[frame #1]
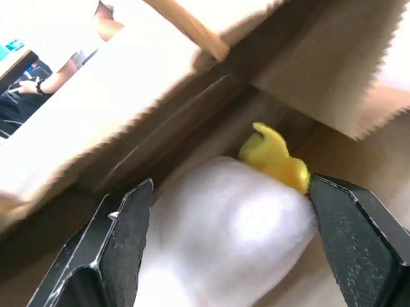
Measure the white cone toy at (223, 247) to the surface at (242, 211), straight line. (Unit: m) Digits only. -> 0.013
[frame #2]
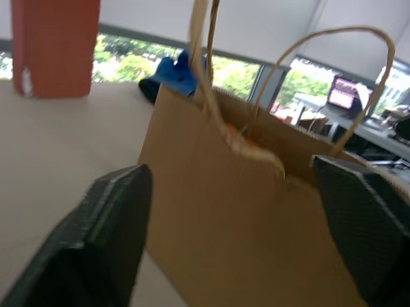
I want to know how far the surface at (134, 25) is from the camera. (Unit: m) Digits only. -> 0.774
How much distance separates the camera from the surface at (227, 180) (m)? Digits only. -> 0.166
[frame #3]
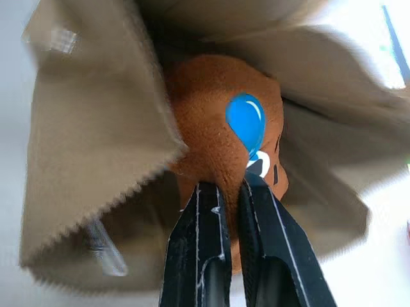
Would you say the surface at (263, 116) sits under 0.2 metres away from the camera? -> yes
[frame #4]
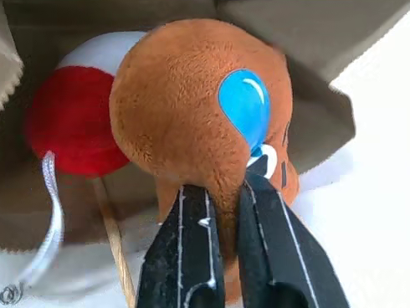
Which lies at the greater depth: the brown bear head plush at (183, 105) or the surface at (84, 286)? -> surface at (84, 286)
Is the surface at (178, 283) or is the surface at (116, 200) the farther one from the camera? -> surface at (116, 200)
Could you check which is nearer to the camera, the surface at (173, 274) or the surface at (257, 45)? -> surface at (173, 274)
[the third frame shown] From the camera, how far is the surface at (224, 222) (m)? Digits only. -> 0.068
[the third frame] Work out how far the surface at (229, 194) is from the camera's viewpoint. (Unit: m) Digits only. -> 0.081
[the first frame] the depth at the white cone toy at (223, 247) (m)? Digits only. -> 0.086
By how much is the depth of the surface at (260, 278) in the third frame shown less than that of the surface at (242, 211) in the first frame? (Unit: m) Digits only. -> 0.026
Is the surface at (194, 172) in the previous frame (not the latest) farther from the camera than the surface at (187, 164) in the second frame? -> no
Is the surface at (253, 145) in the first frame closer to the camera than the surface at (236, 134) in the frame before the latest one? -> no
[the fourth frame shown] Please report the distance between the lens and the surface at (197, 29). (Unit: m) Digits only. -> 0.098
